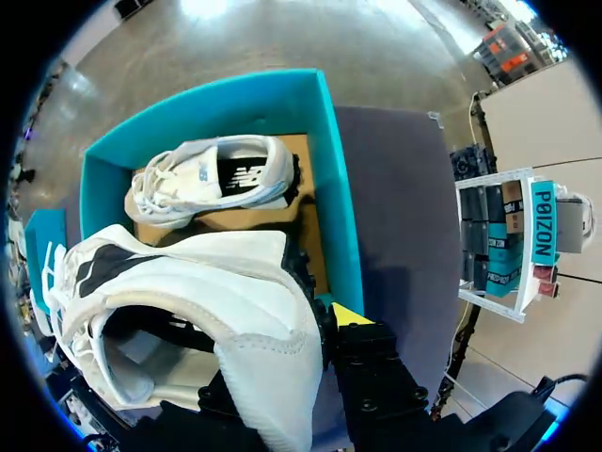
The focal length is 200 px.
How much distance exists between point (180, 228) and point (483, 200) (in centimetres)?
139.7

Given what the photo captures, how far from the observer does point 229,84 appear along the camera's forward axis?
0.16 m

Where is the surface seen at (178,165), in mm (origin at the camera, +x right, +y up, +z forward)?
(-174, 85, 200)

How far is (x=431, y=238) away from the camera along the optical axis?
0.35m

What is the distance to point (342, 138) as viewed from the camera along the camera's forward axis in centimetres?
31.7

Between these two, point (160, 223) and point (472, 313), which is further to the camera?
point (472, 313)

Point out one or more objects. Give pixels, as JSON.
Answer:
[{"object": "shoe", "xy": [215, 282]}]

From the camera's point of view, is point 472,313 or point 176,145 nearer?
point 176,145

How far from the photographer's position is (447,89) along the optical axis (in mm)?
1251

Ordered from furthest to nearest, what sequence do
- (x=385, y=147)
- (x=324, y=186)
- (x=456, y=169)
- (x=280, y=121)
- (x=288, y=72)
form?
(x=456, y=169) → (x=385, y=147) → (x=280, y=121) → (x=324, y=186) → (x=288, y=72)

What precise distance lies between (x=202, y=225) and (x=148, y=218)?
0.311 feet

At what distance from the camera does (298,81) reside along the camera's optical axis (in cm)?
17.5

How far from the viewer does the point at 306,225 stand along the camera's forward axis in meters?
0.31

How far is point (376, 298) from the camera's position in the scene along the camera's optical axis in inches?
13.20

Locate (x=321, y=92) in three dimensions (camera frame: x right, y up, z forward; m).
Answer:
(0.007, 0.143, 0.168)

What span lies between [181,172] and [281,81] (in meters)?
0.16

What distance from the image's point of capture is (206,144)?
188 millimetres

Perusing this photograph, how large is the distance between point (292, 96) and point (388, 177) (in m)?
0.22
